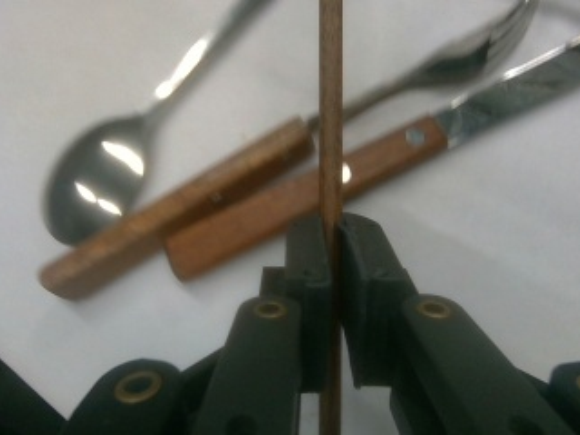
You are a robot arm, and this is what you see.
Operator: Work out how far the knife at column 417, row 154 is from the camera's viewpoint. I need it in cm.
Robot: 12.9 centimetres.
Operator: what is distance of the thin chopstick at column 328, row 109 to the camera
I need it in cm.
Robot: 8.9 centimetres.
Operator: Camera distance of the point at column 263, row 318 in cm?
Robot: 6.7 centimetres.
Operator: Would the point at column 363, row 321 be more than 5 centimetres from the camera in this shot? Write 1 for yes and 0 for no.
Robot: 1
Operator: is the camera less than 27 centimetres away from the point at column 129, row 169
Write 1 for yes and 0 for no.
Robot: 1
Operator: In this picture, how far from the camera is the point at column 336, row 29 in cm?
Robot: 8.8 centimetres.
